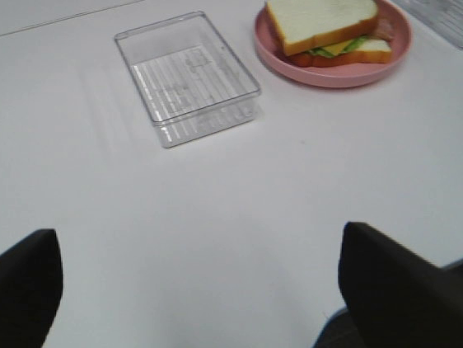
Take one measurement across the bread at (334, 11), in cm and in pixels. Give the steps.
Physical span ≈ 13.3 cm
Opposite edges: (275, 28), (374, 1)
Span in the image = √((374 − 275)² + (28 − 1)²) = 103 px
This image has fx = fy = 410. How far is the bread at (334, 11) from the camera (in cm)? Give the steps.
Distance from the camera = focal length × physical span ÷ span in the image = 410 × 13.3 ÷ 103 = 52.9 cm
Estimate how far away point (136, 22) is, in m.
0.659
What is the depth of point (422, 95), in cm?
50.4
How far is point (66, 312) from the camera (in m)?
0.360
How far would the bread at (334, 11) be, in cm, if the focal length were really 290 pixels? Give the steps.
Distance from the camera = focal length × physical span ÷ span in the image = 290 × 13.3 ÷ 103 = 37.4 cm
